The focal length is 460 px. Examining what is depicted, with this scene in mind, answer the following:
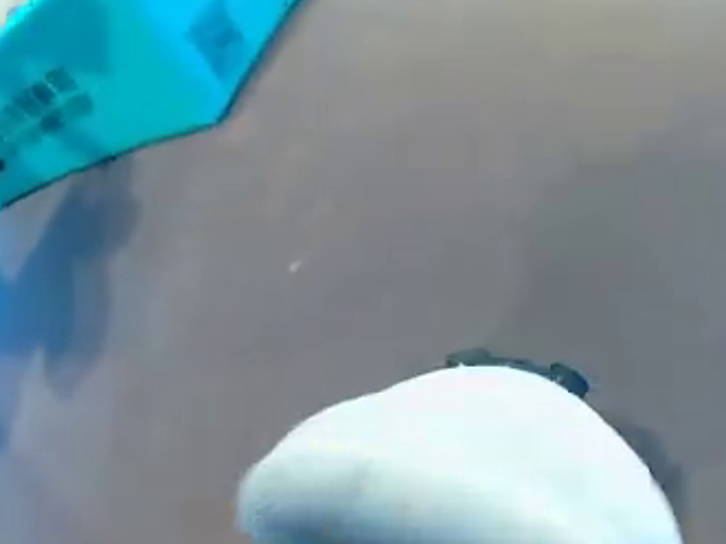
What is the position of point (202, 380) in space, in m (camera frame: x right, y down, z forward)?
(-0.069, 0.041, 0.184)

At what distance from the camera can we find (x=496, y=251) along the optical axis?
0.168 m

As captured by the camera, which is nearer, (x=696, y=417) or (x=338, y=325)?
(x=696, y=417)

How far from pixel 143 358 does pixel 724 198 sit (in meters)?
0.269

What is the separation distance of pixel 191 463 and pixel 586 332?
161 millimetres

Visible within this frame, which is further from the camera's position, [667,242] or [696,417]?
[667,242]

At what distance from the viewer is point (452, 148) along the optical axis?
0.199 meters

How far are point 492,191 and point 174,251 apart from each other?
0.514 feet

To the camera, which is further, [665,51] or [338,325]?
[665,51]

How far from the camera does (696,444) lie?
0.112 meters

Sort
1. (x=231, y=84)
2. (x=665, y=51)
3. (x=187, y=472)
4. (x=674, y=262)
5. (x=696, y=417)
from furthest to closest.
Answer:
(x=231, y=84) > (x=665, y=51) > (x=187, y=472) > (x=674, y=262) > (x=696, y=417)

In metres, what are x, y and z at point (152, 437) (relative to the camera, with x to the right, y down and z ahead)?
(-0.098, 0.065, 0.182)

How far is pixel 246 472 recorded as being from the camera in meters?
0.160

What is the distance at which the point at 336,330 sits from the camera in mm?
173

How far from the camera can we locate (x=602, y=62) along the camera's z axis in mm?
206

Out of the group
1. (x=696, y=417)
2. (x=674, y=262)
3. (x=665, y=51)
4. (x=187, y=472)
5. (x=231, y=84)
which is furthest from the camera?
(x=231, y=84)

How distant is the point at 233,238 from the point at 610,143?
0.175m

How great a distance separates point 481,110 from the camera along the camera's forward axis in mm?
206

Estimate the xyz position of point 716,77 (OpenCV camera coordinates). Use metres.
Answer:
(0.176, -0.120, 0.183)

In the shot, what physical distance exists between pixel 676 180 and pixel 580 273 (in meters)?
0.066

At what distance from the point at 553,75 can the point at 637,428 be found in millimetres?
175

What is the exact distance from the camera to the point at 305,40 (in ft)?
0.942

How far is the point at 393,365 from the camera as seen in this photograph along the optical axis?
0.523 feet
